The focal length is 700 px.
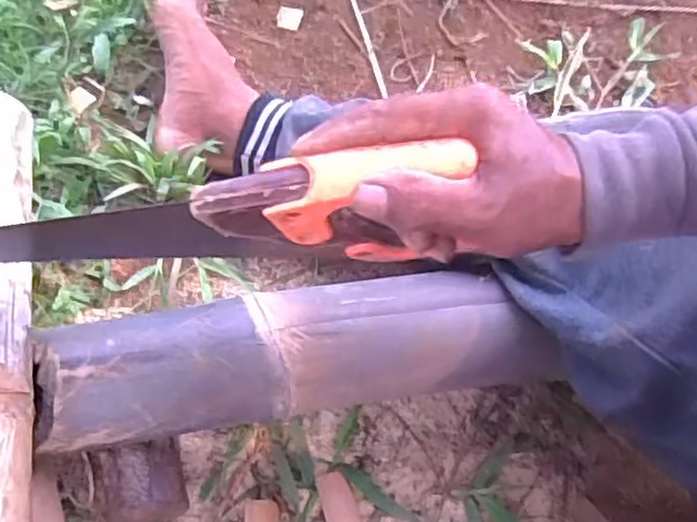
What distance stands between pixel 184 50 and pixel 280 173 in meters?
0.40

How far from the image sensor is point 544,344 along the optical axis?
563 millimetres

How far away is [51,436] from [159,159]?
12.28 inches

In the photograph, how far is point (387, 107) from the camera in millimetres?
346

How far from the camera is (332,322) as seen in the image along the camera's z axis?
519mm

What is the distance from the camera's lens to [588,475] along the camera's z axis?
630mm

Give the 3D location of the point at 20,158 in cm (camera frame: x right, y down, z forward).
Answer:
(-23.2, -7.1, 48.7)

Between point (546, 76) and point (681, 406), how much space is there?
430 mm

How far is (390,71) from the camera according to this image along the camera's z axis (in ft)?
2.65

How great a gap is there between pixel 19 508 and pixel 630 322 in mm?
416

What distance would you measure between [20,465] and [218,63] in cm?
43.0

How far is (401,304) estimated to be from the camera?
0.54 m

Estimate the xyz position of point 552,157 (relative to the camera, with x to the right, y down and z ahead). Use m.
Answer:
(0.094, -0.046, 0.346)

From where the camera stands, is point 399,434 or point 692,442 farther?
point 399,434

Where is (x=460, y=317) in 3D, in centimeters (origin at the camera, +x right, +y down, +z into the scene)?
(8.4, 4.5, 54.1)

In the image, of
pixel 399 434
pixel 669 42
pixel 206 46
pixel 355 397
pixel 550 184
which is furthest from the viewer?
pixel 669 42

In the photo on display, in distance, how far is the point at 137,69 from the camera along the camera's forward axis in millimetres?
772

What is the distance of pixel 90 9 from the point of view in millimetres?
785

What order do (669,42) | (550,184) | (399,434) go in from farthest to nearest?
(669,42), (399,434), (550,184)

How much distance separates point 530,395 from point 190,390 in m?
0.32

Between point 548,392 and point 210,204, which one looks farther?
point 548,392

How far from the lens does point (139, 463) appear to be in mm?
530

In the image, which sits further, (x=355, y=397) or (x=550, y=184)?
(x=355, y=397)
